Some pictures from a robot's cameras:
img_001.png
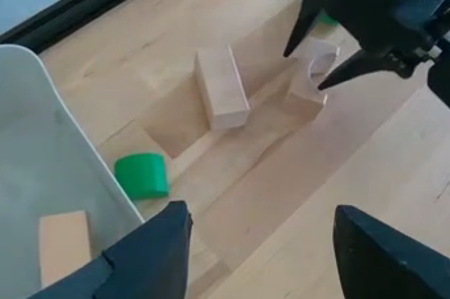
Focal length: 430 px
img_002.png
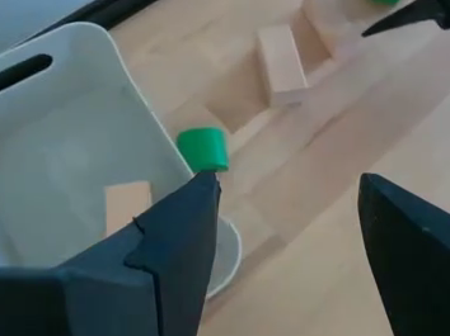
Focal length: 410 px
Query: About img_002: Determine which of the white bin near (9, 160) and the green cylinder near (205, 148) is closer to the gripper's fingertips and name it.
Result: The green cylinder
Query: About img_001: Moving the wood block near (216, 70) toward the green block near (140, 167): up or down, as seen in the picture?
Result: Down
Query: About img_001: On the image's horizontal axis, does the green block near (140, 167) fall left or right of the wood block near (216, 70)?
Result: Left
